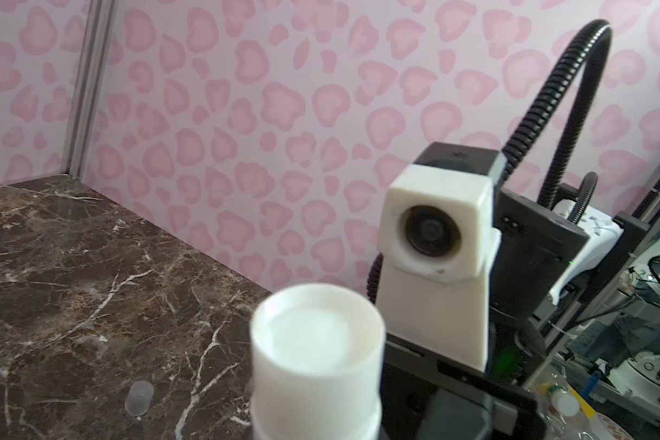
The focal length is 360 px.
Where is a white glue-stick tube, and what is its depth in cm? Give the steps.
Location: (327, 353)
Opposite edges: (251, 422), (380, 422)
Size in the image = 380 - 251 = 129 px
Actual size ≈ 2.4 cm
Depth = focal length * actual size / size in the image = 360 * 2.4 / 129 = 6.7 cm
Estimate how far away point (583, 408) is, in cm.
81.7
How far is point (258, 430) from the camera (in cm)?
6.8
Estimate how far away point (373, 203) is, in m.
0.715
